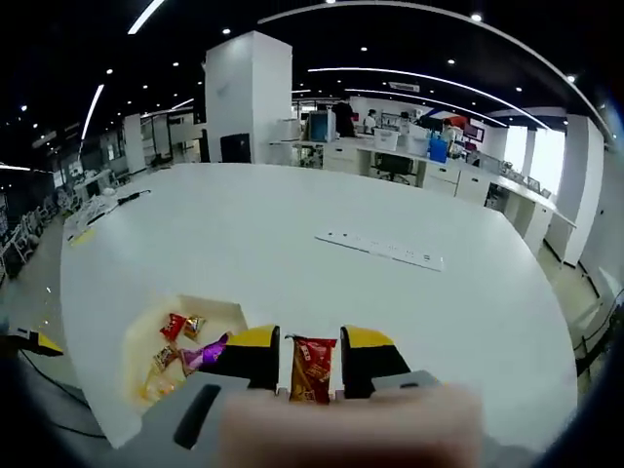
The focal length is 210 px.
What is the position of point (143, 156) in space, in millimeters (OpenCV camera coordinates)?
(-5851, -2844, 5103)

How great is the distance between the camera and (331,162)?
229.0 centimetres

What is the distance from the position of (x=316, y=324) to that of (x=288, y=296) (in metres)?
0.068

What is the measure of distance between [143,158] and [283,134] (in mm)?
6219

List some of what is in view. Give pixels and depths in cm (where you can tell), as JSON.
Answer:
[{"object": "red snack packet", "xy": [312, 370]}, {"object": "desk", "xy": [390, 292], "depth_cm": 32.1}, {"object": "flat white strip", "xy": [382, 251], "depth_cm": 42.5}, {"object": "tray", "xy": [147, 336], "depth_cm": 20.6}, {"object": "white pillar", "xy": [249, 107], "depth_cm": 234.3}]

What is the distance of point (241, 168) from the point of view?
1107 millimetres

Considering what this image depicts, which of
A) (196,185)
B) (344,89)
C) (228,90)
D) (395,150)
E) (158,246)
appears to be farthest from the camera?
(344,89)

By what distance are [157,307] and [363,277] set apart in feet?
1.143

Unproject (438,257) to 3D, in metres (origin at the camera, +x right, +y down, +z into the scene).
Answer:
(0.290, 0.047, 0.400)

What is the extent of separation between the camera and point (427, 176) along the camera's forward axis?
1.859 meters

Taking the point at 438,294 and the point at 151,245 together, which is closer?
the point at 438,294

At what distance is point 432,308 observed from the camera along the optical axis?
0.931 ft

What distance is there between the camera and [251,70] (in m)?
2.029

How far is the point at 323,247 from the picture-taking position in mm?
438

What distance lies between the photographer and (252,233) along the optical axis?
483 millimetres

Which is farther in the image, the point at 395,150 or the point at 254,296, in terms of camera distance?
the point at 395,150

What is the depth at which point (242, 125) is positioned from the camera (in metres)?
2.513

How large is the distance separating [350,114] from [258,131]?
245.7 centimetres
